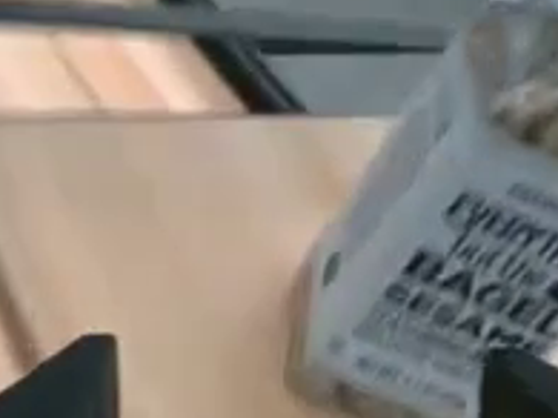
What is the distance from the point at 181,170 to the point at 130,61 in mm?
312

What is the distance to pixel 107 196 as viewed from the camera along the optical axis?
213mm

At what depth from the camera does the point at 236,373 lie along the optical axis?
0.630 feet

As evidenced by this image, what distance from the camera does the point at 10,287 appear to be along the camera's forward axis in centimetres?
18.3

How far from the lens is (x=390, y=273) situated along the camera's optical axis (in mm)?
177

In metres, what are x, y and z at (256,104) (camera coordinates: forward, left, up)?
(0.532, 0.014, 0.060)

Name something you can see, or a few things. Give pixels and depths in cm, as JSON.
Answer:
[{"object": "white-lidded jar", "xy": [530, 193], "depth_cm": 16.3}]

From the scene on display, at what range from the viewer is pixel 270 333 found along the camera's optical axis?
0.674 ft

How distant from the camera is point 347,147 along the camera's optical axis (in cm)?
27.5

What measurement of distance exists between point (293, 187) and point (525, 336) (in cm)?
8.5

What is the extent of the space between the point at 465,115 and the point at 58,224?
0.090 metres

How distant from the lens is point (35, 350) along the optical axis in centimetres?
17.5

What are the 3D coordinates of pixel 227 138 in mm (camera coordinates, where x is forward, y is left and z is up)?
(251, 14, 19)

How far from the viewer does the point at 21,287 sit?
0.601 ft

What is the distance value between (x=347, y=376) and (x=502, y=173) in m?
0.058
